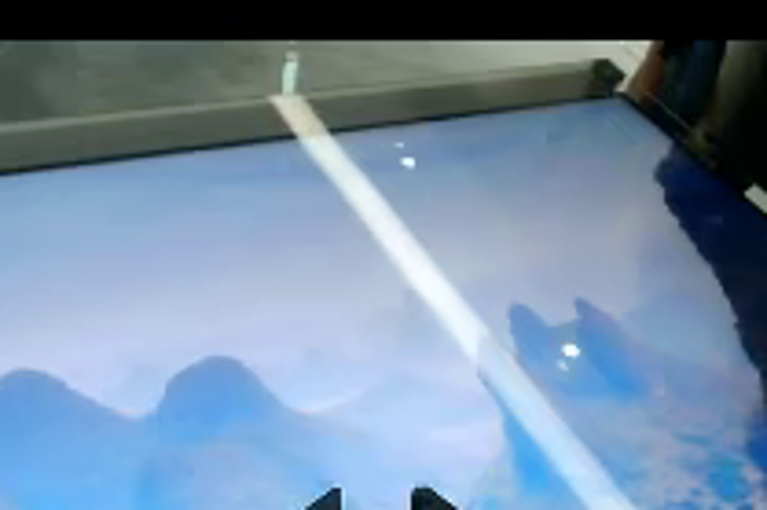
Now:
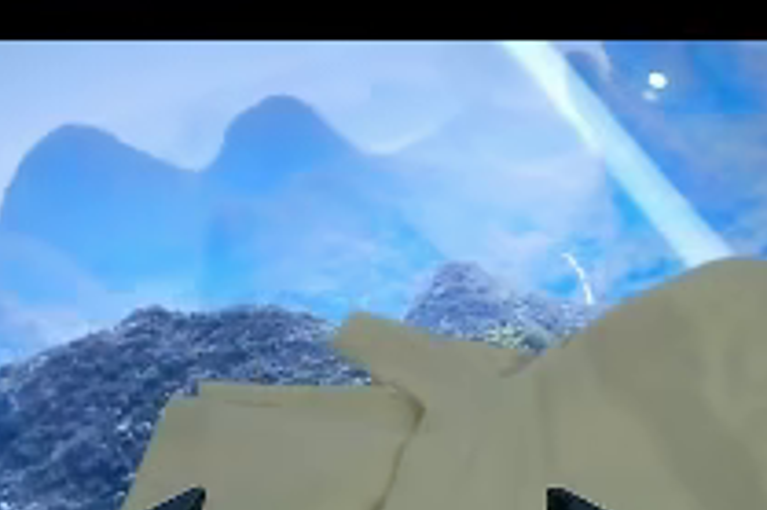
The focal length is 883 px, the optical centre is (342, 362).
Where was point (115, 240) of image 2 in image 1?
[50, 475]
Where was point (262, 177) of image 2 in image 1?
[194, 427]
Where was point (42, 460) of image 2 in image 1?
out of view
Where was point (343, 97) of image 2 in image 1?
[274, 361]
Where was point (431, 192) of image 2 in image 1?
[348, 450]
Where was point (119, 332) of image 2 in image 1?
out of view
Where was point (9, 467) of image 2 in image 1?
out of view
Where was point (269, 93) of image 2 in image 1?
[209, 353]
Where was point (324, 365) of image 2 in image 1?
out of view
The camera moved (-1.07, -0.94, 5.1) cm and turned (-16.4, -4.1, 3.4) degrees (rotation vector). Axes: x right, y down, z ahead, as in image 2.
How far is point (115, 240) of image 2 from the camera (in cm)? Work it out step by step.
Match in image 1: (50, 475)
Lens distortion: small
With the camera's turn undone = (50, 475) rotated by (16.4, 4.1, -3.4) degrees = (118, 236)
Shift in y = 236 − 240 = -4 px, too small to triangulate
Depth by eye ≈ 60.0 cm
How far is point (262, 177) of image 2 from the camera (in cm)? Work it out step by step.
Match in image 1: (194, 427)
Lens distortion: small
With the camera's turn undone = (194, 427) rotated by (16.4, 4.1, -3.4) degrees = (253, 179)
Shift in x = 253 − 262 = -9 px, too small to triangulate
Depth by eye ≈ 63.2 cm
